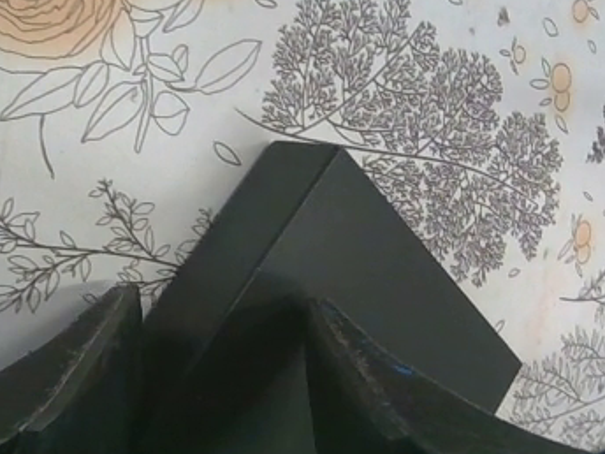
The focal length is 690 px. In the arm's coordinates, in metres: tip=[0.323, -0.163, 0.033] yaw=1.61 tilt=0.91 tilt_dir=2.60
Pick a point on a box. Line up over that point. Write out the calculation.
Box: at (357, 248)
Spot straight below the gripper: (218, 311)
Gap right in the image ≈ 0.038 m
Gap up in the image ≈ 0.011 m
Image right, in the arm's axes = (cos(yaw), sin(yaw)) = (cos(1.61), sin(1.61)) = (-0.039, 0.999)
Image up, in the arm's axes = (-sin(yaw), cos(yaw)) = (-0.999, -0.039)
Move = gap right × image right + gap up × image up = 0.038 × (-0.039, 0.999) + 0.011 × (-0.999, -0.039) = (-0.012, 0.038) m
New position = tip + move = (0.323, -0.163) + (-0.012, 0.038) = (0.311, -0.125) m
Distance to move = √((-0.012)² + 0.038²) = 0.040 m
Lined up before the move (within 0.02 m)? 0.040 ≥ 0.02, so no
